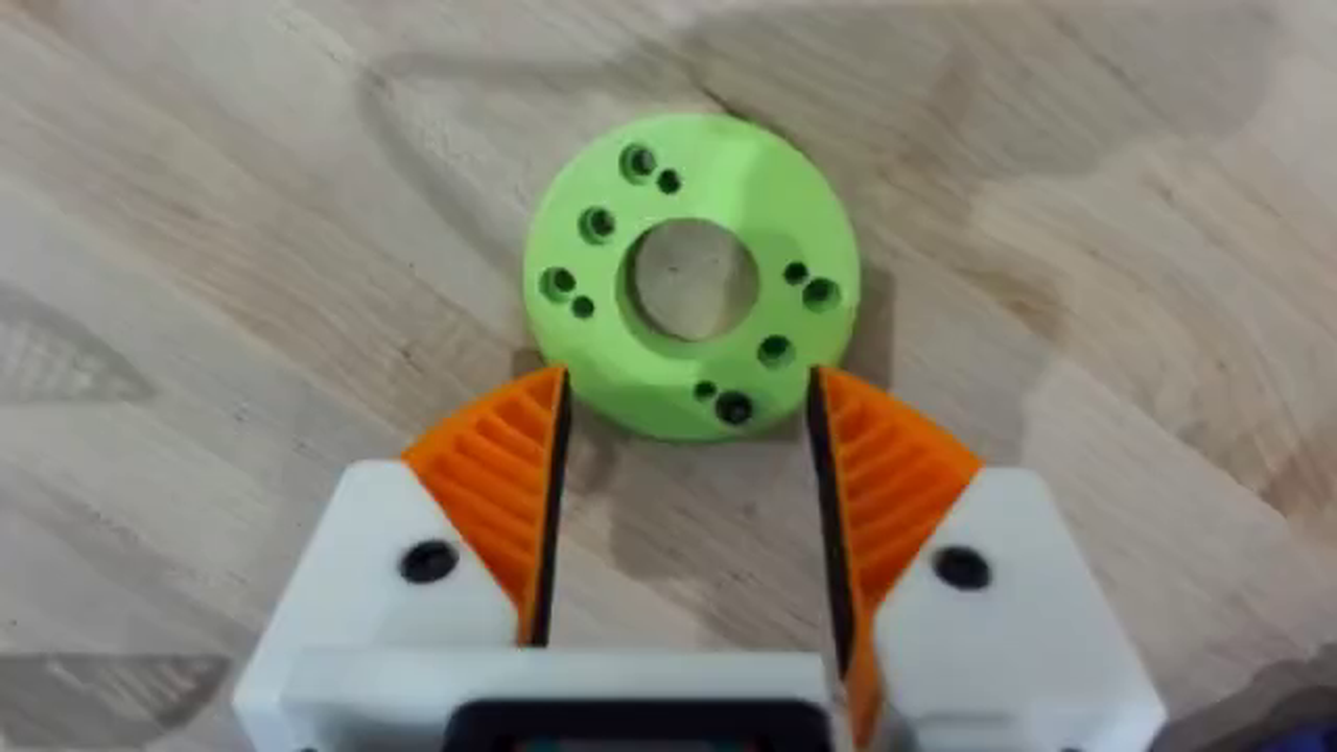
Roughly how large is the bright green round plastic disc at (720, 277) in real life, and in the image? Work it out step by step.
True size ≈ 8.8 cm
Edge pixels: (523, 277), (857, 277)
Size in pixels = 857 - 523 = 334 px
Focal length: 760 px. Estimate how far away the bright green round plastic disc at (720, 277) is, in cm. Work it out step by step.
Distance = focal length * true size / size in pixels = 760 * 8.8 / 334 = 20.0 cm
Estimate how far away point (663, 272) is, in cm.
22.0
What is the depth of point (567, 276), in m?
0.213
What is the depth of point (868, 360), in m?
0.223
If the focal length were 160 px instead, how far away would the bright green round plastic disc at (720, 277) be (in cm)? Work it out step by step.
Distance = focal length * true size / size in pixels = 160 * 8.8 / 334 = 4.2 cm
